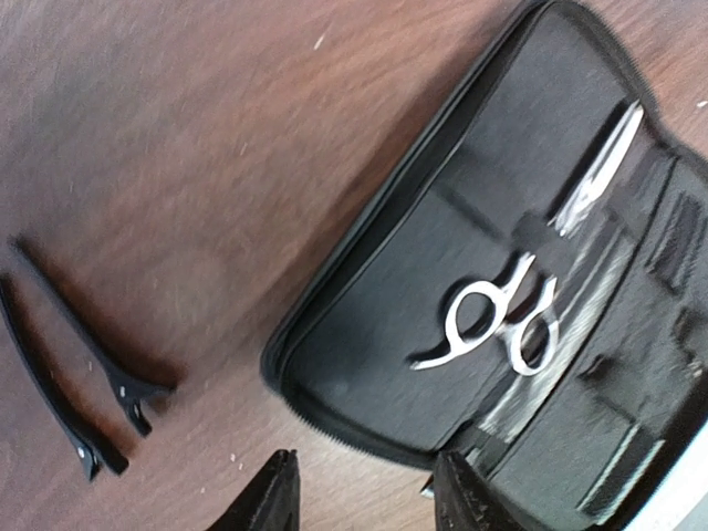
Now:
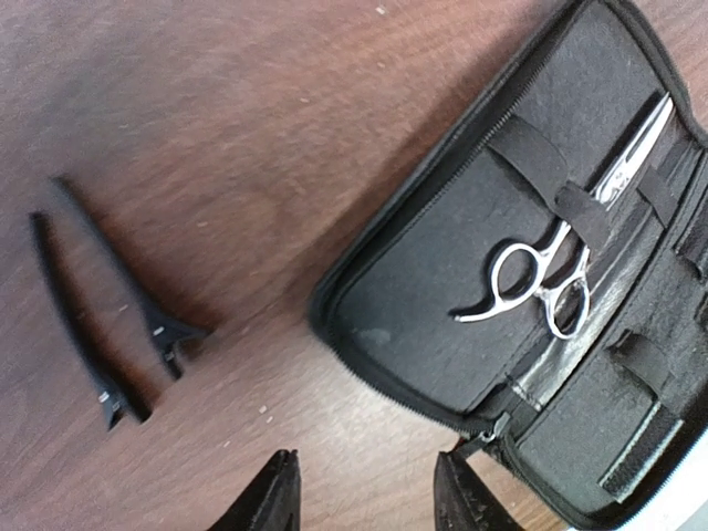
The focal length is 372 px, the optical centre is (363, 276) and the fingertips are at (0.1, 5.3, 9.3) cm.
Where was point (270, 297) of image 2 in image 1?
[226, 352]
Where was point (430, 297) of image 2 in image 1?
[386, 344]
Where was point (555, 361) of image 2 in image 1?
[524, 394]
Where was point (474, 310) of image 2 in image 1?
[432, 354]
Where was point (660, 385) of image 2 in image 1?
[637, 407]
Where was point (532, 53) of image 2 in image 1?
[482, 75]
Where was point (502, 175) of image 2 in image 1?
[453, 215]
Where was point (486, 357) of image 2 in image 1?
[449, 398]
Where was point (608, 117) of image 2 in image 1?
[569, 136]
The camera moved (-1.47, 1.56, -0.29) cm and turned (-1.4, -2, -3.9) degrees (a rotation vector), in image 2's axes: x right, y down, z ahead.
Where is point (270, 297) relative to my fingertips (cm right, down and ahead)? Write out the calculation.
Same point in image 1: (226, 352)
Lens distortion: too large to triangulate
Estimated depth ≈ 15.0 cm
Right of the camera = (x - centre x) × depth / focal length = (270 - 363) × 15.0 / 372 = -3.8 cm
Down from the camera = (y - centre y) × depth / focal length = (297 - 276) × 15.0 / 372 = 0.8 cm
Offset = (right, down, depth) - fingertips = (-3.8, 0.8, 15.0) - (0.1, 5.3, 9.3) = (-3.9, -4.5, 5.7) cm
If I closed now, would that point be between the fingertips? no
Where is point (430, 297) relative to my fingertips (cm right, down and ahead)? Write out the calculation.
Same point in image 1: (386, 344)
Lens distortion: small
Without the rotation = (386, 344) rotated by (1.4, 2, 3.9) degrees = (395, 337)
Parallax in y = 337 - 297 = 40 px
Pixels from centre = 337 - 276 = 61 px
Depth = (focal length × move down - pixels from centre × move ahead) / parallax = (372 × 1.56 - 61 × (-0.29)) / 40 = (580.32 - (-17.69)) / 40 = 598.01 / 40 = 15.0 cm
Right of the camera = (x - centre x) × depth / focal length = (430 - 363) × 15.0 / 372 = 2.7 cm
Down from the camera = (y - centre y) × depth / focal length = (297 - 276) × 15.0 / 372 = 0.8 cm
Offset = (right, down, depth) - fingertips = (2.7, 0.8, 15.0) - (0.1, 5.3, 9.3) = (2.6, -4.5, 5.7) cm
If I closed now, would that point be between the fingertips? no
